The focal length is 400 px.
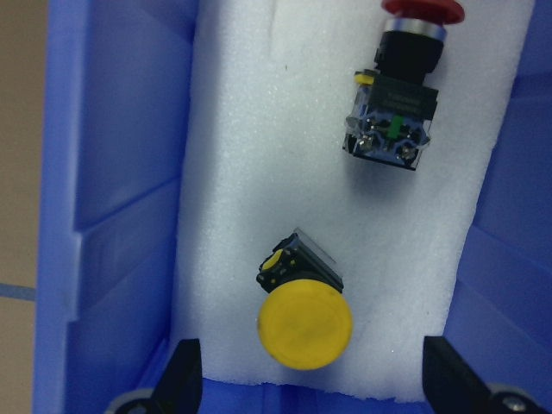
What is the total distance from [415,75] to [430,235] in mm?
91

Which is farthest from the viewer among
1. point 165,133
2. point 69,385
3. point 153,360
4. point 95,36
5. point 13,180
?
point 13,180

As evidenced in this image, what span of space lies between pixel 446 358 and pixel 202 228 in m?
0.145

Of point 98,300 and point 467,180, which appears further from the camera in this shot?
point 467,180

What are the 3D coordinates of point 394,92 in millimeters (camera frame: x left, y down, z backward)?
(-55, -55, -191)

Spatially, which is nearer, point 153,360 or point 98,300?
point 98,300

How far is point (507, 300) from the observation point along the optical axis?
19.1 cm

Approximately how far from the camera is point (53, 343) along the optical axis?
0.131 metres

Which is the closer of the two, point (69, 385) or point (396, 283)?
point (69, 385)

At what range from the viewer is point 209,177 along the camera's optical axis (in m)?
0.224

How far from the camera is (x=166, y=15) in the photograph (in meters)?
0.171

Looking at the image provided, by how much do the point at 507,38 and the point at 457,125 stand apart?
0.166 ft

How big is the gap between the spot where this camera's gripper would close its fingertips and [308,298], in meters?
0.022

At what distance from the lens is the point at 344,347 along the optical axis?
0.163 meters

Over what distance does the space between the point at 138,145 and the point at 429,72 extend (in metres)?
0.142

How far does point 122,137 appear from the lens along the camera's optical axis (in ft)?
0.488

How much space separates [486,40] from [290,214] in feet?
0.459

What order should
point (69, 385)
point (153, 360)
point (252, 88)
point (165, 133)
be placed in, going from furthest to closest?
point (153, 360) → point (252, 88) → point (165, 133) → point (69, 385)

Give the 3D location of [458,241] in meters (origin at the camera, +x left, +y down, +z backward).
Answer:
(-0.105, 0.019, -0.232)

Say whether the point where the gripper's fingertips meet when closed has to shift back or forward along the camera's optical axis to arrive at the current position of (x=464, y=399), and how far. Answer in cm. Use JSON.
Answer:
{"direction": "back", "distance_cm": 4.6}

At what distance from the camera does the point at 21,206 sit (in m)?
0.262

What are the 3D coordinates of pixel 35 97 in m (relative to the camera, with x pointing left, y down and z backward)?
(0.151, -0.069, -0.247)

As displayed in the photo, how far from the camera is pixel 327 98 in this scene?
0.217 meters

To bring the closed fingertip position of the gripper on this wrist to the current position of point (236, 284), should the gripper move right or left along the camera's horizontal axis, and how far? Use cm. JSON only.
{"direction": "left", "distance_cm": 3.7}

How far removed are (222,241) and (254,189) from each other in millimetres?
35

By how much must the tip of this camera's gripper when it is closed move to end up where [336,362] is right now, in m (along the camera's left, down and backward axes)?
(-0.024, 0.038, -0.088)

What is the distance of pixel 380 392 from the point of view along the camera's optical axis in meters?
0.253
